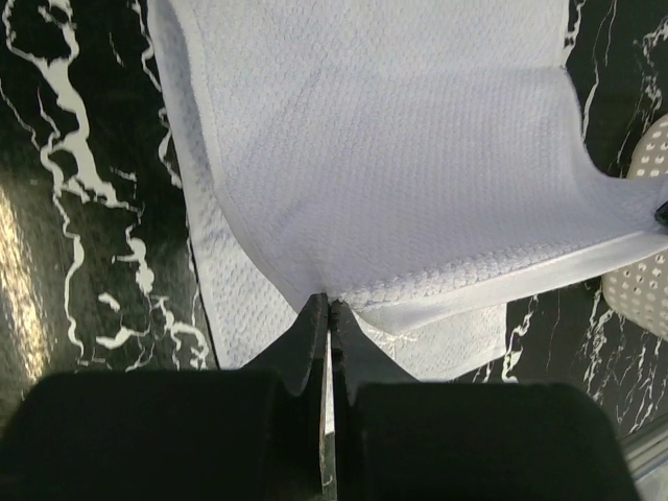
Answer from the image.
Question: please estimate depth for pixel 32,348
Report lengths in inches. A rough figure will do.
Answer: Depth: 7 inches.

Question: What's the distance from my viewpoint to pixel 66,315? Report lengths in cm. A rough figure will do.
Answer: I'd estimate 19 centimeters.

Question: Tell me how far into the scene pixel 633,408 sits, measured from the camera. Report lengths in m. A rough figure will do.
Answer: I'd estimate 0.53 meters.

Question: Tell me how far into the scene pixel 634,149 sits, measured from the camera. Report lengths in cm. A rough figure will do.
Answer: I'd say 37 centimeters.

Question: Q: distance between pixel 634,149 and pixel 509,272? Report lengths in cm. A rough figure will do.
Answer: Roughly 30 centimeters.

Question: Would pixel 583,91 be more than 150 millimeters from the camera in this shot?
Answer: Yep.

